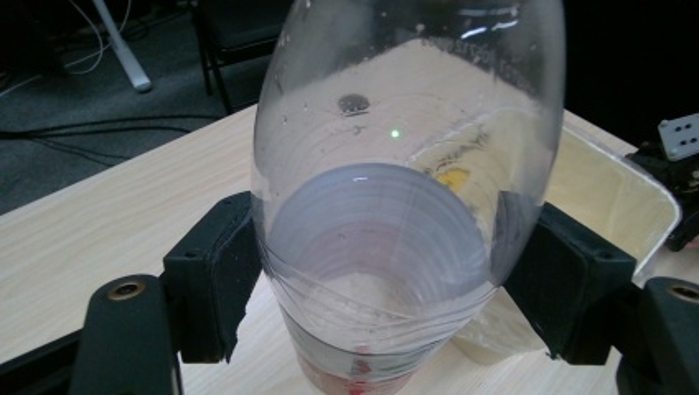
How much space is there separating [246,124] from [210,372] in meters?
0.33

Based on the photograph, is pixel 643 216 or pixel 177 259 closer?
pixel 177 259

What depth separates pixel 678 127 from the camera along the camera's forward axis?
13.59 inches

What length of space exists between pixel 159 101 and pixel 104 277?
1371 millimetres

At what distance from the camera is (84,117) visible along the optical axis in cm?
143.8

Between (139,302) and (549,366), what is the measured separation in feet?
1.20

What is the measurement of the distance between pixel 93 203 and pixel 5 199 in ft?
3.74

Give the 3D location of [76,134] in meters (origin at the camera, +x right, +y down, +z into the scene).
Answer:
(-1.063, -0.248, 1.382)

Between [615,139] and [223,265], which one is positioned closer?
[223,265]

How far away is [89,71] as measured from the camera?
1.63m

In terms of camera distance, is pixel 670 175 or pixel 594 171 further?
pixel 670 175

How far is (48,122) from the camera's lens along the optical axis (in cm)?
141.5

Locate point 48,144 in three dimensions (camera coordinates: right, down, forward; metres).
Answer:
(-1.143, -0.204, 1.347)

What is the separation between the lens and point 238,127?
0.51m

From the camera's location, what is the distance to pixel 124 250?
15.01 inches

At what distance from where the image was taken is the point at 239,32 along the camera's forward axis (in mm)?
1074

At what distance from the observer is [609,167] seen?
0.29 metres
